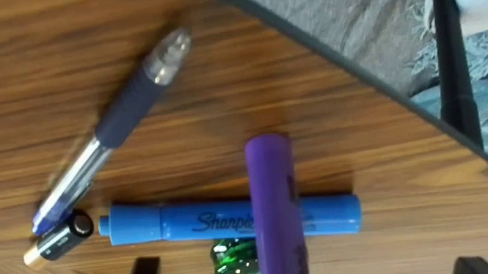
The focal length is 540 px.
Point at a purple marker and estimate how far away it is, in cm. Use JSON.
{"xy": [270, 161], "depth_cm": 21.0}
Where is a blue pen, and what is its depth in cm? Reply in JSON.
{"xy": [136, 223], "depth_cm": 25.2}
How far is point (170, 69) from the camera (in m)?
0.167
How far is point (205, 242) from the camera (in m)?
0.307
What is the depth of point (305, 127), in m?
0.213
